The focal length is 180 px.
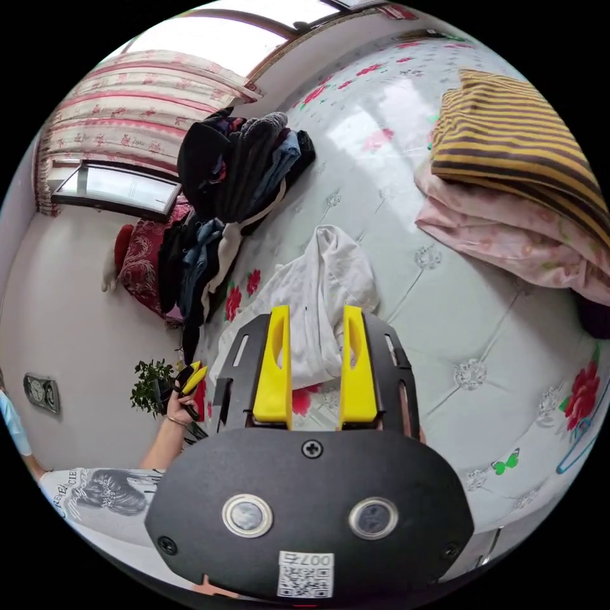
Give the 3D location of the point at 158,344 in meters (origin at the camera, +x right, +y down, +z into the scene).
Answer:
(-1.538, 0.332, 1.460)

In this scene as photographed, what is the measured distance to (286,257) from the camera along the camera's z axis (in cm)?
45.6

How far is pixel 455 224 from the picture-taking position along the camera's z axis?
0.538 ft

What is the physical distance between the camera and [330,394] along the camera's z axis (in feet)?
0.966

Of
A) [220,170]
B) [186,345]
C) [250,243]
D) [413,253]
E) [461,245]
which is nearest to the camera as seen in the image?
[461,245]

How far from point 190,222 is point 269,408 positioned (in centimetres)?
95.9

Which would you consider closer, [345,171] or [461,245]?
[461,245]

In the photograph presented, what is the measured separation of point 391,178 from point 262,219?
1.637 feet

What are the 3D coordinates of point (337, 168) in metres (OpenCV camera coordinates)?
(0.079, -0.371, 0.370)

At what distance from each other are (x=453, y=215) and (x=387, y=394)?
24.6 centimetres

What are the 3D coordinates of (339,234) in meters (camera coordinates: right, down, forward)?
(0.060, -0.141, 0.302)

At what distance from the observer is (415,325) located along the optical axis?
0.211 m

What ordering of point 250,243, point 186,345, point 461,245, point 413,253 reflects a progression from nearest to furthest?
point 461,245 < point 413,253 < point 250,243 < point 186,345

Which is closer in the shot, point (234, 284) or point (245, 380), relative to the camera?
point (245, 380)

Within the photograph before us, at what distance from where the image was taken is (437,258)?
7.78 inches

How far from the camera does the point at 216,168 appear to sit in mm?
398

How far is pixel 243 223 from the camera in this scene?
63.4 cm

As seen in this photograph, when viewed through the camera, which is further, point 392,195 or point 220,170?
point 220,170

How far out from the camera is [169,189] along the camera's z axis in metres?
1.403

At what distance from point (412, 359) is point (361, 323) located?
163 millimetres

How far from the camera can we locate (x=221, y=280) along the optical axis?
74.5 centimetres

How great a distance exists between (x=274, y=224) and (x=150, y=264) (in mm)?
1355

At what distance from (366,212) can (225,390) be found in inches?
13.70
